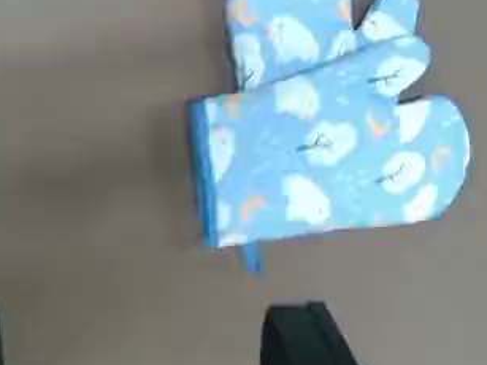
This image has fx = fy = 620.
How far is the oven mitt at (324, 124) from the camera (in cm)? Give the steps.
True size ≈ 14.3 cm
Edge pixels: (313, 68), (345, 227)
Apparent size = √((345 − 313)² + (227 − 68)²) = 162 px
Distance = focal length × true size ÷ apparent size = 620 × 14.3 ÷ 162 = 54.7 cm
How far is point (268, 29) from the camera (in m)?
0.493
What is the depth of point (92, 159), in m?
0.505
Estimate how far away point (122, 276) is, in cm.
53.8
